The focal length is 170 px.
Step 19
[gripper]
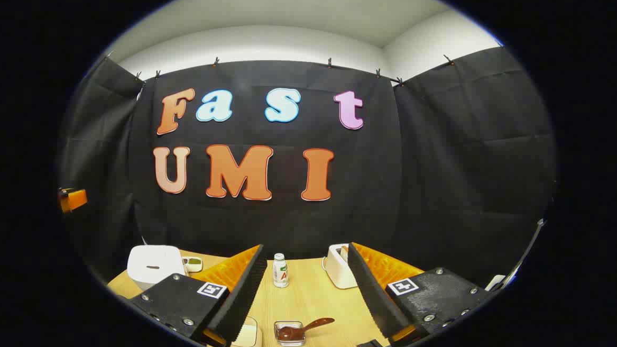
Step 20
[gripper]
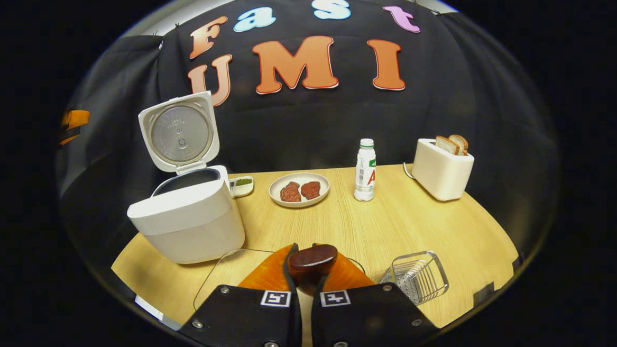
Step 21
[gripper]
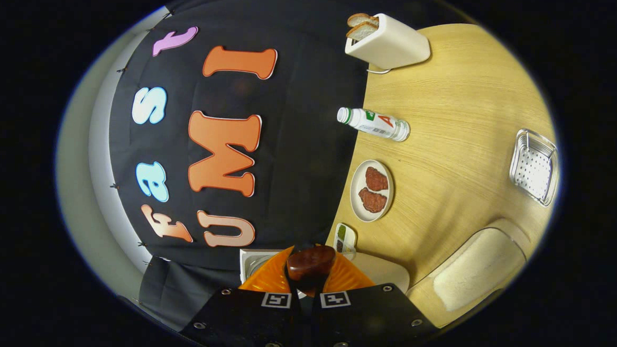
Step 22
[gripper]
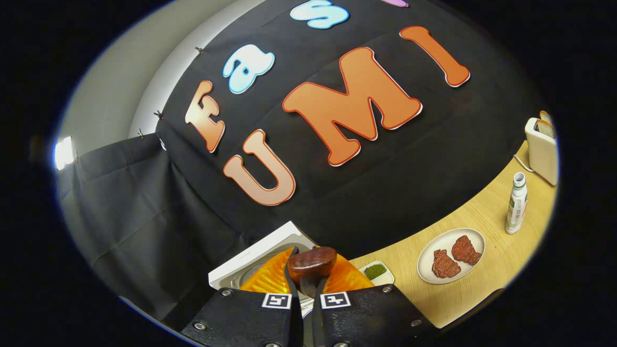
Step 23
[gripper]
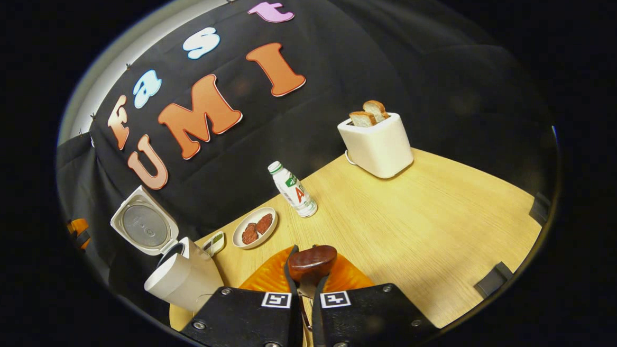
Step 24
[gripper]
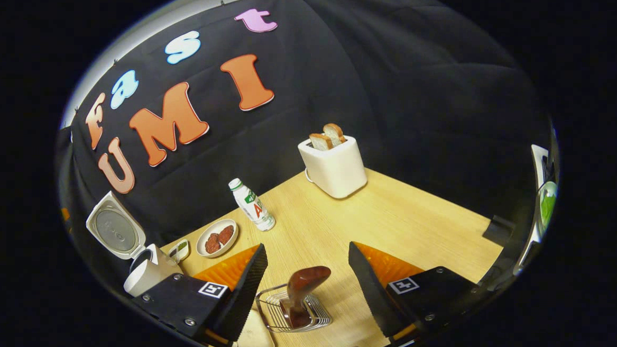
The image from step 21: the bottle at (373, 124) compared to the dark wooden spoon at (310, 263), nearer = The dark wooden spoon.
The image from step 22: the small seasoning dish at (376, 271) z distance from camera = 43 cm.
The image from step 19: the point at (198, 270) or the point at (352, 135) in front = The point at (198, 270).
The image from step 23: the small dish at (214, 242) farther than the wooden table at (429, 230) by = 35 cm.
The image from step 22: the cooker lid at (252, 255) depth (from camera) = 23 cm.
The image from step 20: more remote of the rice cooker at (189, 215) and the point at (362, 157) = The point at (362, 157).
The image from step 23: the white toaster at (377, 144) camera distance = 33 cm.
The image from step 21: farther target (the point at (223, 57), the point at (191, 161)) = The point at (191, 161).
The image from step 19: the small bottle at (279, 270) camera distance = 49 cm.
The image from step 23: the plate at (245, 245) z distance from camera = 42 cm.
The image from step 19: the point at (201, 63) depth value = 77 cm.
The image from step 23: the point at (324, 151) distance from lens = 72 cm.
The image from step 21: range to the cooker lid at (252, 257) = 38 cm.
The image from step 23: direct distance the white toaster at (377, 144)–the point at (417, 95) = 55 cm.
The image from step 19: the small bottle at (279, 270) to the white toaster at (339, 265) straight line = 21 cm.
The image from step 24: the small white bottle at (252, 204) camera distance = 40 cm.
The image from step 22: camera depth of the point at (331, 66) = 41 cm.
